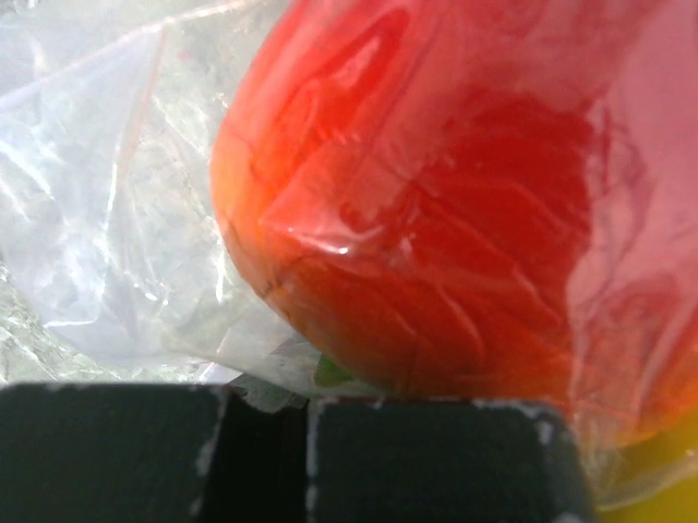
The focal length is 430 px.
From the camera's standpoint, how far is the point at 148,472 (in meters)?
0.030

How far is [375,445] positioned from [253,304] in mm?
131

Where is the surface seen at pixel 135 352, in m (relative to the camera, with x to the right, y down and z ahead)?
(-0.095, 0.040, 0.190)

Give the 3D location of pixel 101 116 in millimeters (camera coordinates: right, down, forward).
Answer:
(-69, -41, 118)

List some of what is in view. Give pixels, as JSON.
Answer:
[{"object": "red apple", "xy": [436, 218]}]

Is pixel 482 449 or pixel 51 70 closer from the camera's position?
pixel 482 449

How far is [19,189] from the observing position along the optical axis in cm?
14.0

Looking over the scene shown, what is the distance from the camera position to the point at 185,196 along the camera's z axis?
0.131 metres

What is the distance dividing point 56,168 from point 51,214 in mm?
21

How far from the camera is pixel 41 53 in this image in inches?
4.32

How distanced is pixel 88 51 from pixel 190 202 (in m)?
0.046

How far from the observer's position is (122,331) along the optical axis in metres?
0.182

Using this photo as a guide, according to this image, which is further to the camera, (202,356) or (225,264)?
(202,356)

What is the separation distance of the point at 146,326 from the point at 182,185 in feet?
0.252

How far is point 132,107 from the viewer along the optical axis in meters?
0.115

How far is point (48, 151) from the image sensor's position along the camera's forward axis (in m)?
0.129

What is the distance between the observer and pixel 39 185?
13.8cm

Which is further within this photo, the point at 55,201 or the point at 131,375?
the point at 131,375
